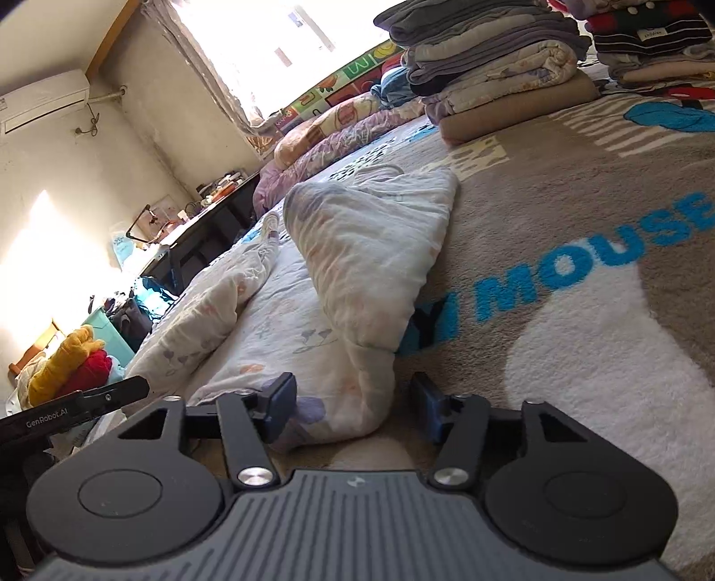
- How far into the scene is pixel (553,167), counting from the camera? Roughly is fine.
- 21 cm
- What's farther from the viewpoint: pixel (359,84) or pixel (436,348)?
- Pixel (359,84)
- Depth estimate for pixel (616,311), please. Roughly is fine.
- 10 cm
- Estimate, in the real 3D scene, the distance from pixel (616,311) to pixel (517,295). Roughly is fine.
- 5 cm
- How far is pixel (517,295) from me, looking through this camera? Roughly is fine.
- 14 cm
